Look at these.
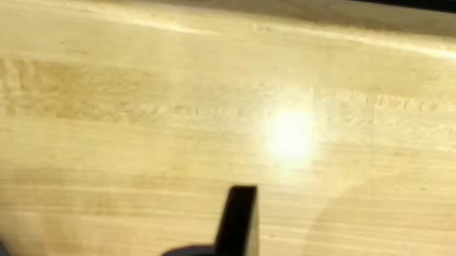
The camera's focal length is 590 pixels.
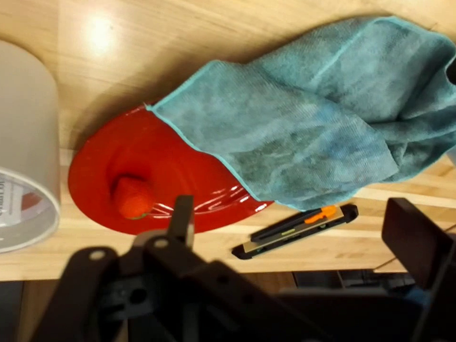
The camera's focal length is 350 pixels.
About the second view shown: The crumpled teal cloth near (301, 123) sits 317 millimetres from the camera.
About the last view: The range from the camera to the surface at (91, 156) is 315 millimetres.
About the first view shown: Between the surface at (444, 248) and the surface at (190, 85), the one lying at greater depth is the surface at (444, 248).
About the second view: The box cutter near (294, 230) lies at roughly 589 millimetres from the camera.
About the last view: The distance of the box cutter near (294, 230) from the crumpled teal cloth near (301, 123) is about 311 millimetres.
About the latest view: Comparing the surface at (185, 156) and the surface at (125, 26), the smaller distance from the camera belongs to the surface at (125, 26).
